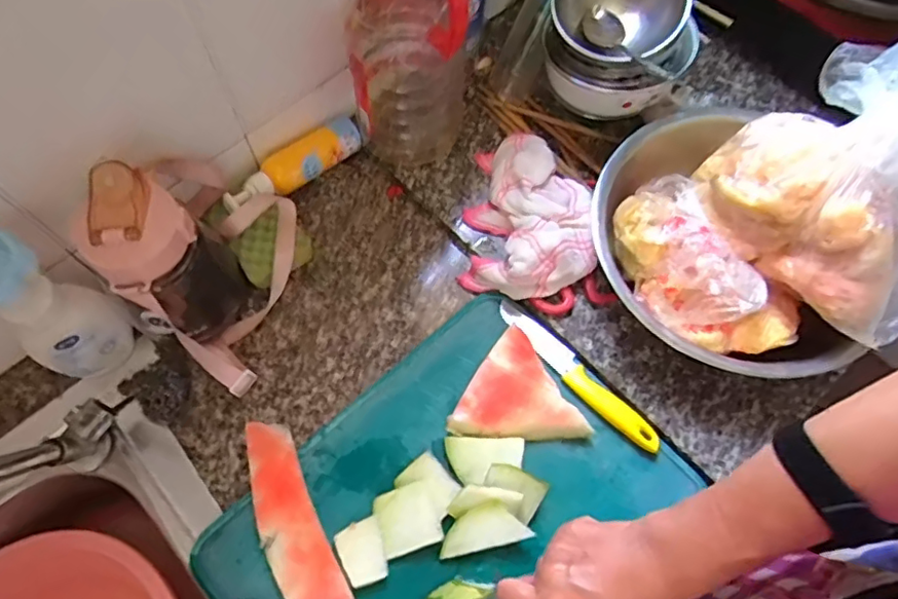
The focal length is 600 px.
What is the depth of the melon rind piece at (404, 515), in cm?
53.5
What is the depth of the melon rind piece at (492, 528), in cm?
52.5
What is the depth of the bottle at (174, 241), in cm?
54.6
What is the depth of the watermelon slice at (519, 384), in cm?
56.5
